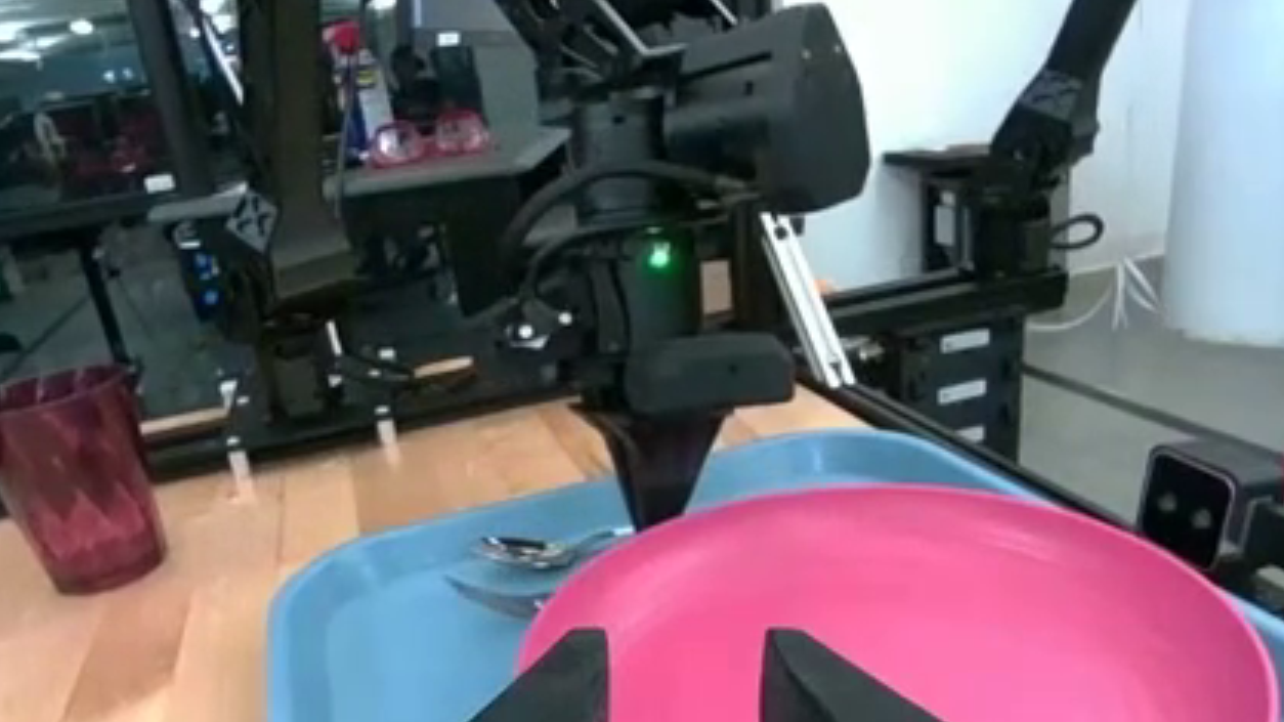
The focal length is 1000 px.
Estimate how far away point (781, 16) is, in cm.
38.1
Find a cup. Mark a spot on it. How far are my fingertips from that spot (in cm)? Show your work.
Where the fingertips would meet: at (681, 672), depth ~ 11.0 cm
Cup: at (50, 425), depth ~ 53.6 cm
Ahead = object depth - fingertip depth = 53.6 - 11.0 = 42.6 cm
Right of the fingertips ~ -30.2 cm
Down from the fingertips ~ -5.9 cm
Distance = sqrt(ahead**2 + right**2 + down**2) = sqrt(42.6**2 + (-30.2)**2 + (-5.9)**2) = 52.6 cm
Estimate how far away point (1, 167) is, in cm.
340.9
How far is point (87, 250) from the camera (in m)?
3.501
